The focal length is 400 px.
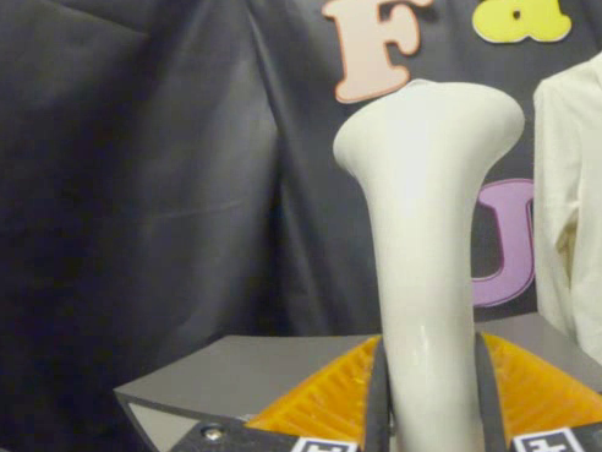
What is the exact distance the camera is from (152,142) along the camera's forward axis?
653mm

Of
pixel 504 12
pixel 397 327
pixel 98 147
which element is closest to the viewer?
pixel 397 327

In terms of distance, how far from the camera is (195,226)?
689 mm

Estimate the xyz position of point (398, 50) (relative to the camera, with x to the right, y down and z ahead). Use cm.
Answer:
(19.6, -43.9, 78.2)

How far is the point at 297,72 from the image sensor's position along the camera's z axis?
0.863m

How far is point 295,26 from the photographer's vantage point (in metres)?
0.866

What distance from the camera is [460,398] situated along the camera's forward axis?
11.5cm

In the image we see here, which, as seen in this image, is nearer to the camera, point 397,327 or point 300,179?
point 397,327

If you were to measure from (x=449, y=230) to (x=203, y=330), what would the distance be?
0.606 meters

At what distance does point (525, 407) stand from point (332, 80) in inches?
33.96

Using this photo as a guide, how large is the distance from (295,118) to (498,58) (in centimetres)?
47.7

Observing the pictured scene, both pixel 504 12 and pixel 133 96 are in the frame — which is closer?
pixel 133 96

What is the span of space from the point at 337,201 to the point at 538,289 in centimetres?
47.2

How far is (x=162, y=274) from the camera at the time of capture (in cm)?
63.7

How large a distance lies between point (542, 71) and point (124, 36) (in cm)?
85.0

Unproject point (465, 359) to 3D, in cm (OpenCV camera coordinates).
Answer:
(5.1, 5.4, 12.2)

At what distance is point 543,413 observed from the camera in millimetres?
82

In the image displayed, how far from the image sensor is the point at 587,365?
0.296 m

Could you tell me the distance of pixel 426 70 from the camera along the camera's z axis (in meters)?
0.764

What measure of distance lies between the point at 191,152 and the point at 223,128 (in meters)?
0.098

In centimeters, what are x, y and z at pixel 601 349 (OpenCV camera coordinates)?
(32.1, 18.3, 34.6)

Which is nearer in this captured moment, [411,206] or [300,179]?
[411,206]

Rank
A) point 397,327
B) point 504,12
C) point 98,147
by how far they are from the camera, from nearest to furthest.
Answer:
1. point 397,327
2. point 98,147
3. point 504,12
